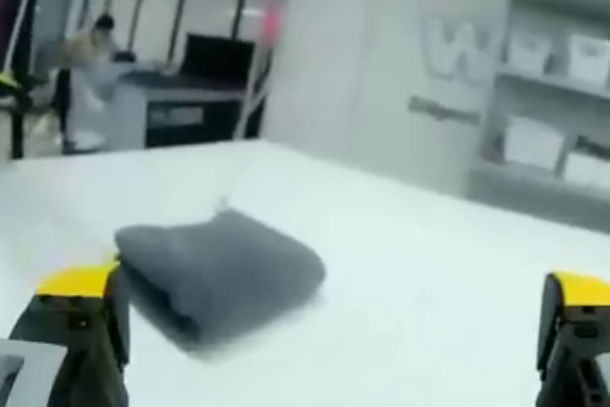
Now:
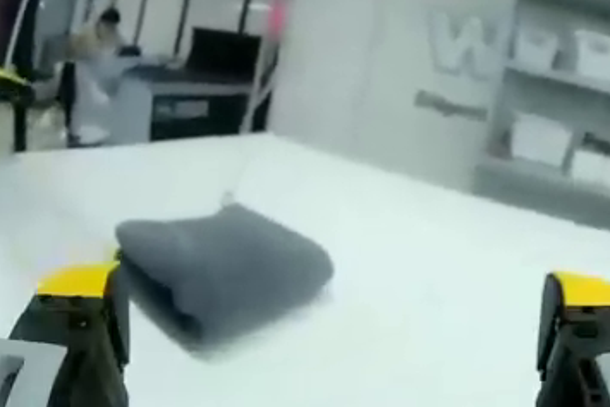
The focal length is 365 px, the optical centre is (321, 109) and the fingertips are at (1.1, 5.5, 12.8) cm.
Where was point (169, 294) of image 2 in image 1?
[166, 297]
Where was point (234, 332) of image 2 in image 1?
[231, 333]
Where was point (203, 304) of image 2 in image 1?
[200, 306]
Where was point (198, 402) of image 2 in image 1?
[197, 401]
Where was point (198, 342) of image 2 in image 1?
[196, 343]
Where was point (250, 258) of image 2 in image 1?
[244, 262]
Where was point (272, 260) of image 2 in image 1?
[265, 263]
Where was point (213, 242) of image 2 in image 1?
[209, 247]
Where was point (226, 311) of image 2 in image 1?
[223, 313]
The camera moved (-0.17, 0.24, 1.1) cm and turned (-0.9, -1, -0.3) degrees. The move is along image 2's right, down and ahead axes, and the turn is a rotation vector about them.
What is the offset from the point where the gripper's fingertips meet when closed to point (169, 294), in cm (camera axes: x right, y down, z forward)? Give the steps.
In image 1: (166, 297)
Lens distortion: too large to triangulate
Estimated depth ~ 27.2 cm
Right of the camera ~ -13.5 cm
Down from the camera ~ 16.3 cm
Offset = (right, down, depth) - fingertips = (-13.5, 16.3, 27.2) - (1.1, 5.5, 12.8) = (-14.6, 10.8, 14.4) cm
Between the fingers? no
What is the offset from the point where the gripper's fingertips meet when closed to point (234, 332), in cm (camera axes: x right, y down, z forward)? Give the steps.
In image 1: (231, 333)
Lens distortion: too large to triangulate
Estimated depth ~ 28.2 cm
Right of the camera ~ -8.0 cm
Down from the camera ~ 20.4 cm
Offset = (right, down, depth) - fingertips = (-8.0, 20.4, 28.2) - (1.1, 5.5, 12.8) = (-9.1, 14.9, 15.4) cm
Between the fingers? no
